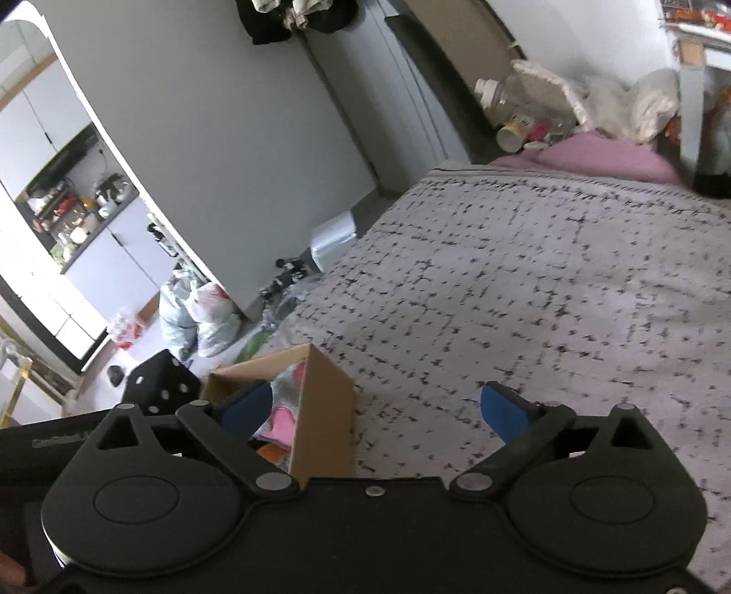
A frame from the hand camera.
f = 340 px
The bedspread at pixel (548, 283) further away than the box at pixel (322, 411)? Yes.
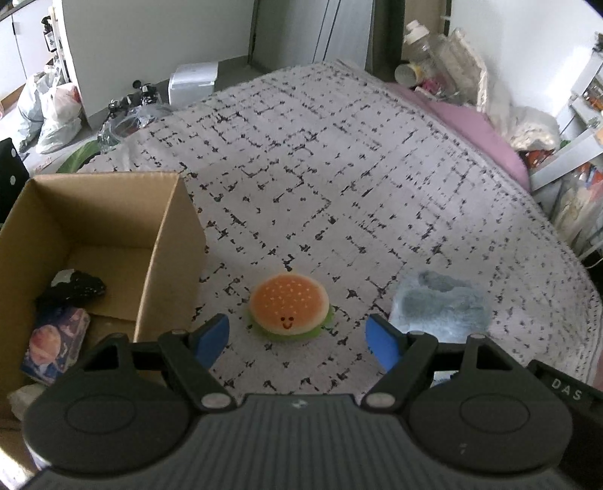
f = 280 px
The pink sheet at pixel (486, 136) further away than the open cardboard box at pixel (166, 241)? Yes.
